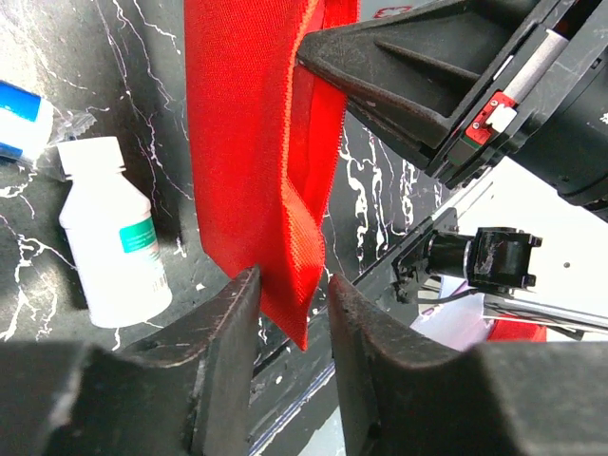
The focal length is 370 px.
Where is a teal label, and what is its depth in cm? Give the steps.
Position in the image: (138, 237)
Edge pixels: (134, 224), (143, 248)
Apparent span = √((143 - 134)² + (248 - 224)²) = 26 px
Real span ≈ 1.3 cm
Depth = focal length · real span / apparent span = 370 · 1.3 / 26 = 18.5 cm
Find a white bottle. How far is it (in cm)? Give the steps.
Position in the image: (106, 218)
Edge pixels: (87, 138), (131, 324)
Apparent span = √((131 - 87)² + (324 - 138)²) = 191 px
Real span ≈ 9.9 cm
Depth = focal length · real span / apparent span = 370 · 9.9 / 191 = 19.2 cm
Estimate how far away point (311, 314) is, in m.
0.378
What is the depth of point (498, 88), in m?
0.130
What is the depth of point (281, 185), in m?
0.133
